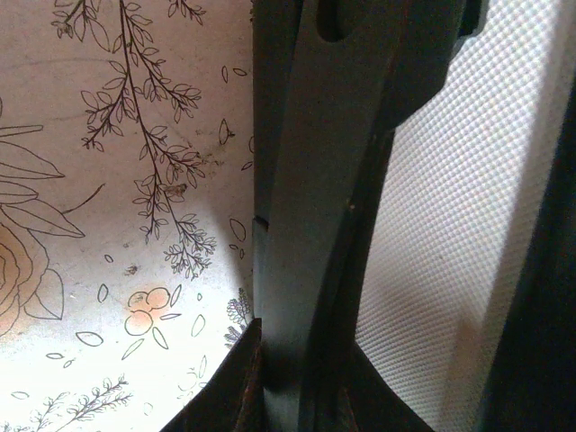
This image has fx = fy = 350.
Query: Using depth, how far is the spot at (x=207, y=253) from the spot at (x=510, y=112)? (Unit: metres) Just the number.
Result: 0.100
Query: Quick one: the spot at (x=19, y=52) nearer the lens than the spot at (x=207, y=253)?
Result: Yes.
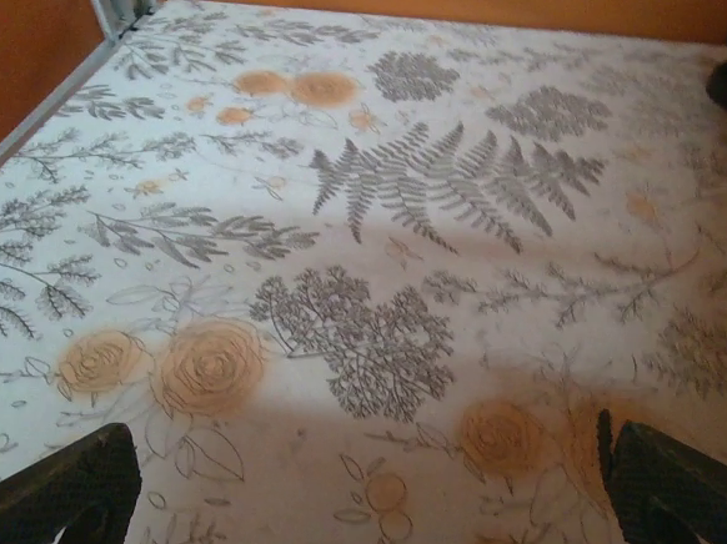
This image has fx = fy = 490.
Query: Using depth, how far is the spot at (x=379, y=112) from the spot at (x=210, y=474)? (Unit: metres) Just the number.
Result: 0.214
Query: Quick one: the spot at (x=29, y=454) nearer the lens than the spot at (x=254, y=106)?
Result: Yes.
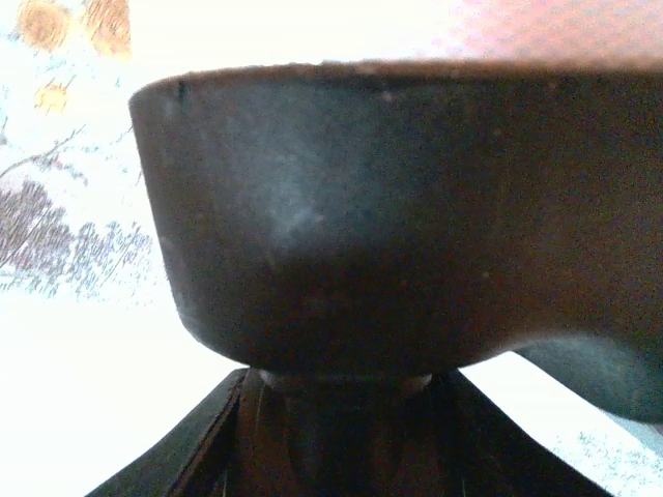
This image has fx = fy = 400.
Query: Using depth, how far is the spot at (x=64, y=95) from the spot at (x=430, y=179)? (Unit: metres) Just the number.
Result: 0.254
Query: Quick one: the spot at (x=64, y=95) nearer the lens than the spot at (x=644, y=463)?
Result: Yes.
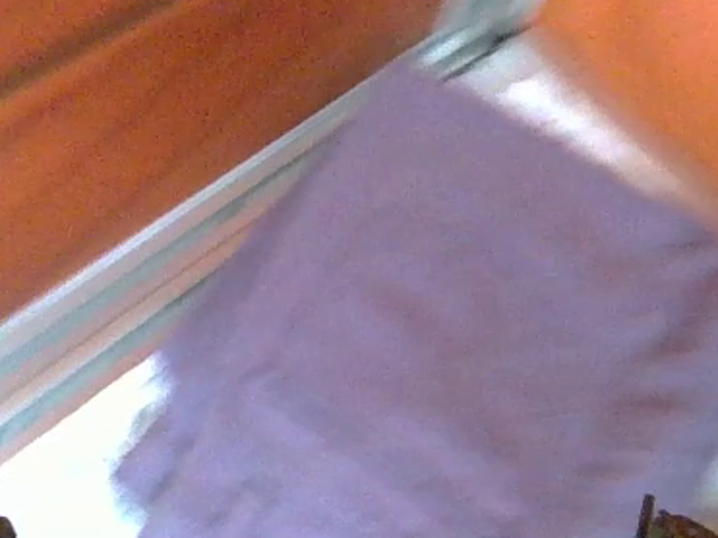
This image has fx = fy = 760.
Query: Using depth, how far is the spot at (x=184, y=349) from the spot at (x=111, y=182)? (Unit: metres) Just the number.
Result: 0.088
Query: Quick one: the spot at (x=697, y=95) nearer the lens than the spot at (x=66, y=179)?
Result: No.
